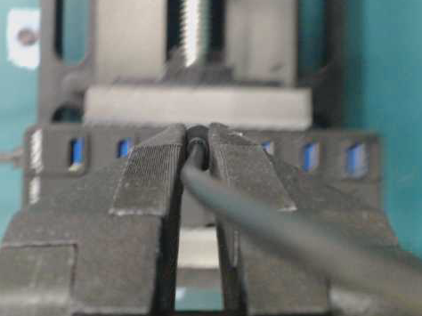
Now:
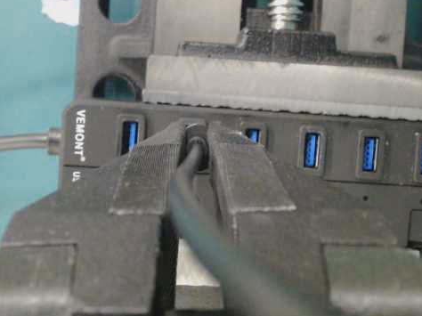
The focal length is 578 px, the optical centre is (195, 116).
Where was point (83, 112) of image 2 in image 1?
[37, 134]
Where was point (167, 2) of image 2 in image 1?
[106, 45]
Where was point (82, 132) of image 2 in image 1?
[36, 150]
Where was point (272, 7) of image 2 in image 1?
[183, 44]
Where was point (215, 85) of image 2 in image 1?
[141, 108]
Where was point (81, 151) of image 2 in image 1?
[35, 166]
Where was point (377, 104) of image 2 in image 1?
[267, 117]
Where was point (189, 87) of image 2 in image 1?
[120, 111]
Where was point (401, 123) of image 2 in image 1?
[286, 132]
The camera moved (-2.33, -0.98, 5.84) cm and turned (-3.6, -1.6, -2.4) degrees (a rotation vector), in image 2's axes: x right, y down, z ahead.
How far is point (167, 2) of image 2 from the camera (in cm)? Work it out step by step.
Same point in image 1: (106, 45)
Lens distortion: small
Corrected for the turn = (106, 45) rotated by (3.6, 1.6, 2.4) degrees = (125, 5)
Disparity in x = 125 − 167 = -42 px
Pixels from centre = 125 − 195 = -70 px
Depth = (focal length × move right − pixels from centre × move ahead) ÷ disparity = (578 × (-2.33) − (-70) × 5.84) ÷ (-42) = (-1346.74 − (-408.8)) ÷ (-42) = -937.94 ÷ (-42) = 22.3 cm
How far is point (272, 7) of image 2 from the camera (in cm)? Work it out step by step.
Same point in image 1: (183, 44)
Lens distortion: small
Corrected for the turn = (183, 44) rotated by (3.6, 1.6, 2.4) degrees = (203, 7)
Disparity in x = 203 − 272 = -69 px
Pixels from centre = 203 − 195 = 8 px
Depth = (focal length × move right − pixels from centre × move ahead) ÷ disparity = (578 × (-2.33) − 8 × 5.84) ÷ (-69) = (-1346.74 − 46.72) ÷ (-69) = -1393.46 ÷ (-69) = 20.2 cm
